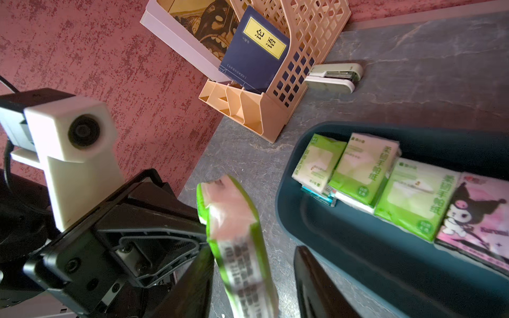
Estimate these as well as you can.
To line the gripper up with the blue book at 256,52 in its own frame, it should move 0.7 centimeters right and 10.1 centimeters up.
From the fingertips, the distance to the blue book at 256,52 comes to 39.1 centimeters.
